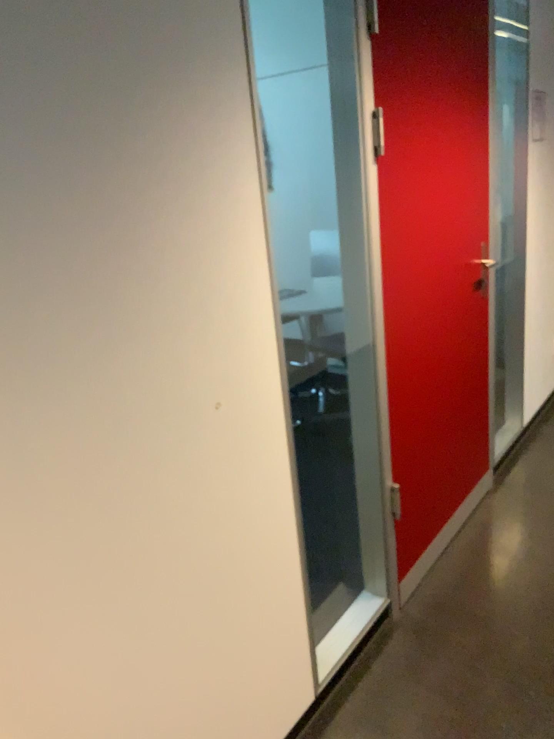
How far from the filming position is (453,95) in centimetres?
213

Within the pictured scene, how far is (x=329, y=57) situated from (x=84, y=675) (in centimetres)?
155

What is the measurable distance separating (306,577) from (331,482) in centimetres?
81

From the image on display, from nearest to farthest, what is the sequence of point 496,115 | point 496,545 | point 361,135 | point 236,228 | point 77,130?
point 77,130, point 236,228, point 361,135, point 496,545, point 496,115

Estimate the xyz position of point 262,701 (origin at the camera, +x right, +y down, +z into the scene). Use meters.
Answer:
(-0.03, 0.85, 1.56)

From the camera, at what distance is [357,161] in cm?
169

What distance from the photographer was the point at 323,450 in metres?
3.43

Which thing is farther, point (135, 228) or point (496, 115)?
point (496, 115)

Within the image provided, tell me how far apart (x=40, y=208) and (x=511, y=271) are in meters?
2.59

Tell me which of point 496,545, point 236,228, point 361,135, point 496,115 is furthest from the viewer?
point 496,115

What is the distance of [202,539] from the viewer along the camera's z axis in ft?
4.27

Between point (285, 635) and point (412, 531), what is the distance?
812 millimetres

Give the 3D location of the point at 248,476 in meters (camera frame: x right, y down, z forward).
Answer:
(-0.06, 0.26, 1.40)

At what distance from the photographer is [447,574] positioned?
2.31 meters

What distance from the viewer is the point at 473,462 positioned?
2.74 meters

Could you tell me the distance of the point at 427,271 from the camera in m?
2.10

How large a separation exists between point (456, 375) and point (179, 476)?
1.49 meters

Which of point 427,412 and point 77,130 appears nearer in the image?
point 77,130

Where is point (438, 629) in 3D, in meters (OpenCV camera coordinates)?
(0.54, 0.88, 2.04)

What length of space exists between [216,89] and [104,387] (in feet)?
2.02

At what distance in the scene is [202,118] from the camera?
1180 millimetres

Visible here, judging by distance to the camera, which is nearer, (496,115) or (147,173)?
(147,173)

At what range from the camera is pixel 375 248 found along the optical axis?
178 cm
